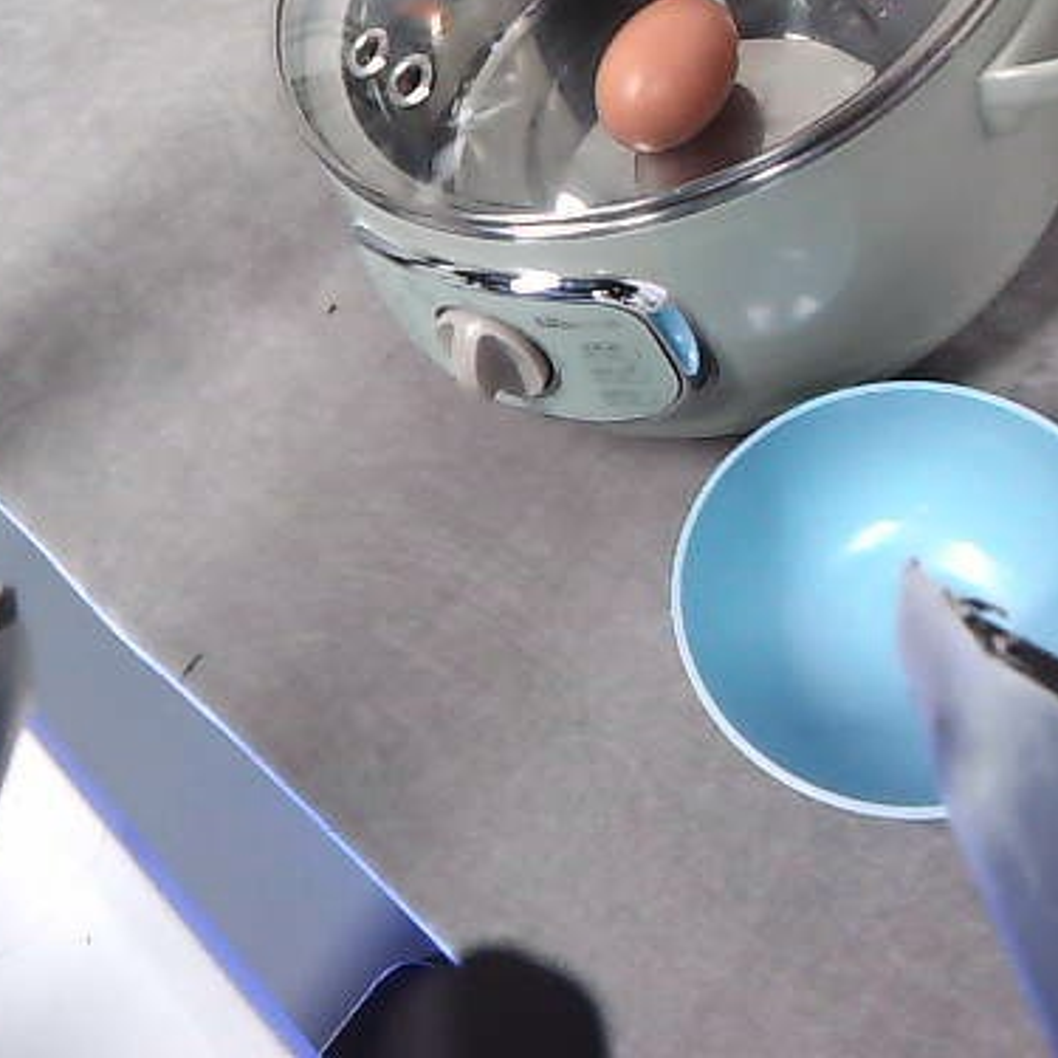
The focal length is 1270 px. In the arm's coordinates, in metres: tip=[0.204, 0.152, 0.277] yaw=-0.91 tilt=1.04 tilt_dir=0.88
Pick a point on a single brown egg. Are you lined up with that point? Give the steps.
Single brown egg: pixel (664, 71)
Spot straight below the gripper: (808, 1037)
Offset right in the picture ~ 0.004 m
Offset up in the picture ~ 0.269 m
Picture right, in the arm's axes = (cos(yaw), sin(yaw)) = (cos(-0.91), sin(-0.91)) = (0.614, -0.790)
Picture up, in the arm's axes = (-sin(yaw), cos(yaw)) = (0.790, 0.614)
Move = offset right * picture right + offset up * picture up = 0.004 * (0.614, -0.790) + 0.269 * (0.790, 0.614) = (0.215, 0.162) m
Goal = tip + move = (0.204, 0.152) + (0.215, 0.162) = (0.419, 0.314) m
Length of the move = sqrt(0.215**2 + 0.162**2) = 0.269 m
Lined up (within 0.02 m)? 0.269 >= 0.02, so no
